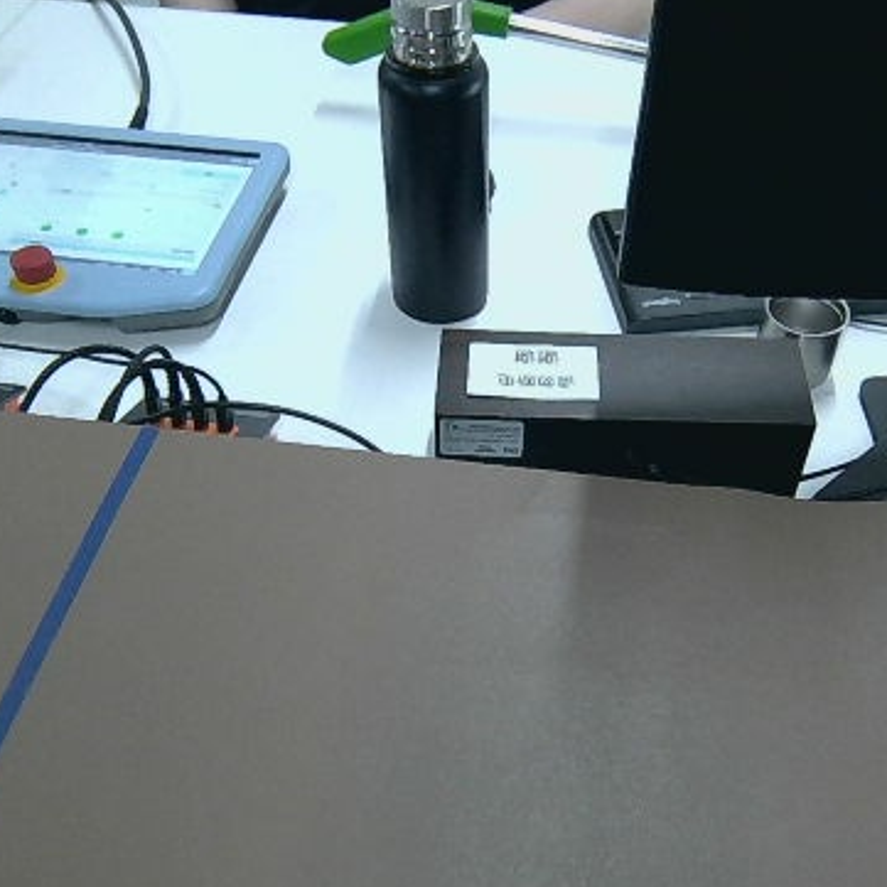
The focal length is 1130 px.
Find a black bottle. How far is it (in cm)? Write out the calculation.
Pixel: (433, 70)
Opposite edges: (384, 148), (485, 148)
Apparent size = 485 - 384 = 101 px
Actual size ~ 6.5 cm
Depth = focal length * actual size / apparent size = 1130 * 6.5 / 101 = 72.7 cm
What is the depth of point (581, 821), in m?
0.465
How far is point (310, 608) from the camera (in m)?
0.531
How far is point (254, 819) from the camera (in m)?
0.462
